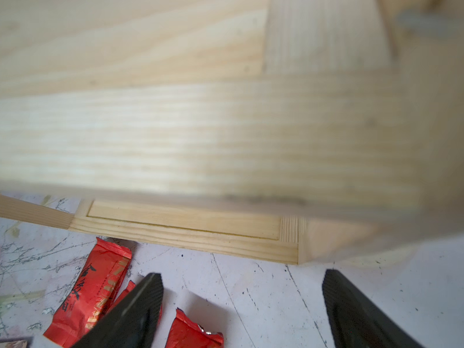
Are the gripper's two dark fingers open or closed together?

The two dark fingers are open, with a wide gap between them.

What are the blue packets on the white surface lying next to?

The packets are red, not blue, and they lie near the left dark gripper finger.

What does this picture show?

A pale wooden structure fills the top of the view above a scuffed white surface, where some small shiny packets lie near two dark gripper fingers.

Is the red tea bags located at (88, 290) left or right of the robot hand? Reply in plain English.

For the red tea bags located at (88, 290), it's left.

